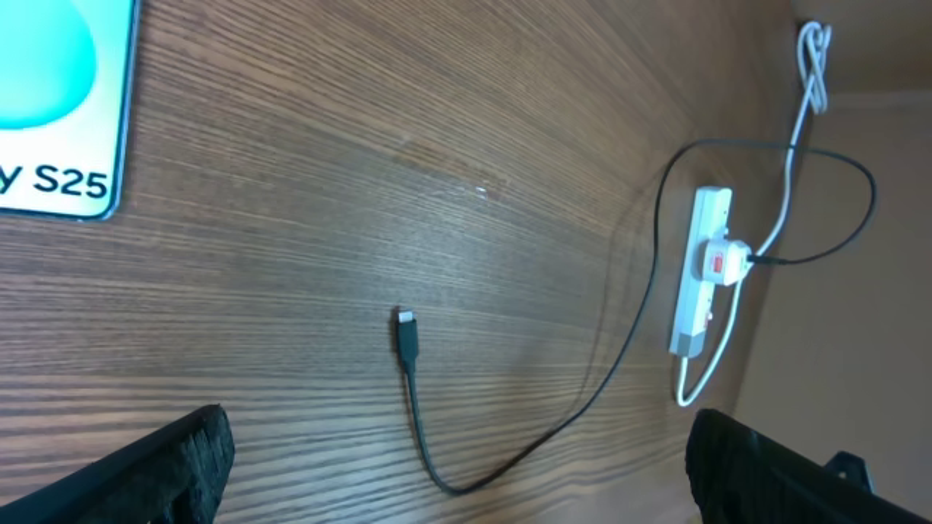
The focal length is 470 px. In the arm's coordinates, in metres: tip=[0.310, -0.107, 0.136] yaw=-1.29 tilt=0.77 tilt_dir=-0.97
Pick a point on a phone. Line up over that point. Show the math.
Phone: pixel (69, 37)
Going straight down, the gripper lands at: (223, 277)
Gap right in the picture ≈ -0.041 m
Gap up in the picture ≈ 0.090 m
Picture right, in the arm's axes = (cos(yaw), sin(yaw)) = (cos(-1.29), sin(-1.29)) = (0.277, -0.961)
Picture up, in the arm's axes = (-sin(yaw), cos(yaw)) = (0.961, 0.277)
Move = gap right · picture right + gap up · picture up = -0.041 · (0.277, -0.961) + 0.090 · (0.961, 0.277) = (0.075, 0.064) m
Goal = tip + move = (0.310, -0.107) + (0.075, 0.064) = (0.385, -0.043) m
Length of the move = √(0.075² + 0.064²) = 0.099 m
Lined up before moving (within 0.02 m)? 0.099 ≥ 0.02, so no
